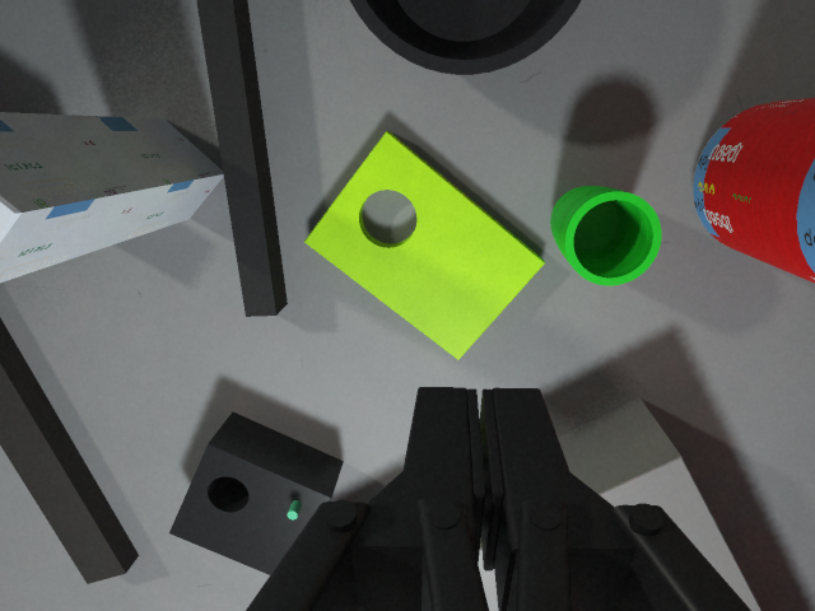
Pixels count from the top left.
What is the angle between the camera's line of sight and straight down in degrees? 18°
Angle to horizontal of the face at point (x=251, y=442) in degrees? 90°
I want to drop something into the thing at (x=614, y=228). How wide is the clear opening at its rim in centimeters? 3.0 cm
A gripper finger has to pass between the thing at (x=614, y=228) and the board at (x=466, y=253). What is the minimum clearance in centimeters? 0.9 cm
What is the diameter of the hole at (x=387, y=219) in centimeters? 2.6 cm
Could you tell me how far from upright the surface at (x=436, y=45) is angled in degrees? 26°
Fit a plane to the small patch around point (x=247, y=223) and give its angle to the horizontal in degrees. 0°
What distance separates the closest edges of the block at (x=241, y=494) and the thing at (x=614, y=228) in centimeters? 15.8 cm
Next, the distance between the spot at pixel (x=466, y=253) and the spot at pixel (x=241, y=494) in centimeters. 17.0 cm
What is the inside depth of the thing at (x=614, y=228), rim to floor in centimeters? 4.2 cm
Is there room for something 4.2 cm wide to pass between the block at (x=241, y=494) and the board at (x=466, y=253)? Yes
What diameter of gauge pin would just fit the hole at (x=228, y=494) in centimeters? 2.0 cm
